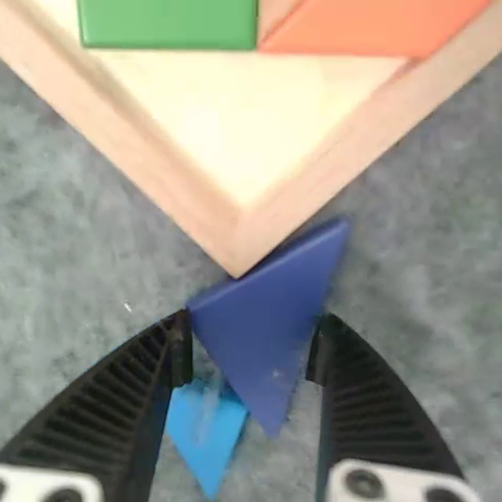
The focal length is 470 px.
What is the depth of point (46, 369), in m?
0.137
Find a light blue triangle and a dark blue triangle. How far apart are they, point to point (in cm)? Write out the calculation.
Light blue triangle: pixel (204, 429), depth ≈ 13.5 cm
Dark blue triangle: pixel (267, 315), depth ≈ 12.1 cm
Difference across the image ≈ 3.8 cm
Depth difference = 13.5 − 12.1 = 1.4 cm
Total distance = √(difference across the image² + depth difference²) = √(3.8² + 1.4²) = 4.0 cm
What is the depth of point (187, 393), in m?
0.131
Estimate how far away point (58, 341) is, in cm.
13.3
